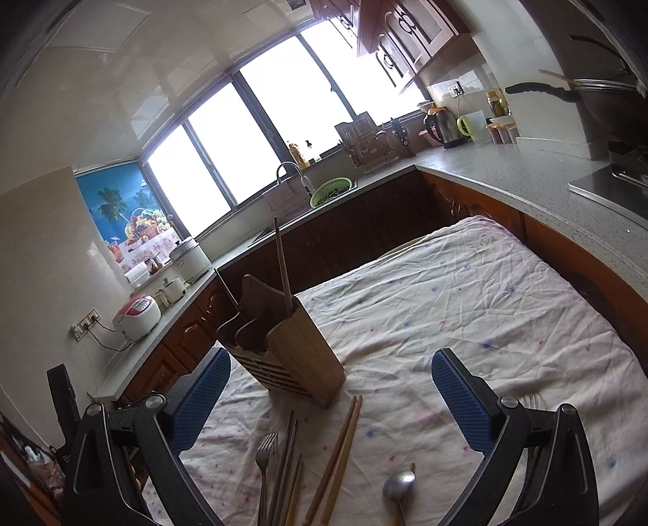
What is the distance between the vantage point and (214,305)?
146.2 cm

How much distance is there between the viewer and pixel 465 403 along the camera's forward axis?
7.4 centimetres

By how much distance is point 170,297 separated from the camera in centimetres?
140.7

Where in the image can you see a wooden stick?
(282,263)

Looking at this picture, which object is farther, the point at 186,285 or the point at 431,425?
the point at 186,285

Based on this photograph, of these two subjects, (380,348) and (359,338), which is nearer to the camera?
(380,348)

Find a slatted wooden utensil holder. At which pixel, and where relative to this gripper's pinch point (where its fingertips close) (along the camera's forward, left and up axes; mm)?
[284, 348], offset (135, 51, -41)

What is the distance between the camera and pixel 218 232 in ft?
6.924

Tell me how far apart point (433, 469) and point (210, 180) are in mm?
2506

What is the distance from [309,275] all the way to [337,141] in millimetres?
1116

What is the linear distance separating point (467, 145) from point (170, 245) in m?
2.537

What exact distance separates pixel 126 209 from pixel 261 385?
2258 millimetres

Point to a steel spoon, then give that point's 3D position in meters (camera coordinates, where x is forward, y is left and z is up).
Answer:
(399, 486), at (0.166, -0.066, -0.196)

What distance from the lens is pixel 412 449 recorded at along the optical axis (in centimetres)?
19.7

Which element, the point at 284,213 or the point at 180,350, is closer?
the point at 180,350

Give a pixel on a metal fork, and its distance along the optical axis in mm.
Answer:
(265, 453), 264 mm

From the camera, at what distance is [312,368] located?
0.291m

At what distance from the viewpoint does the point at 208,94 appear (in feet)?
5.263

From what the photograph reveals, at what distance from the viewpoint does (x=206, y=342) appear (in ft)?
4.222

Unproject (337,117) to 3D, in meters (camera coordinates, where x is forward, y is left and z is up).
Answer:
(1.717, -0.064, 1.291)

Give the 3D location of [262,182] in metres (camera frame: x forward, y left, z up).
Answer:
(2.045, 0.590, 0.848)
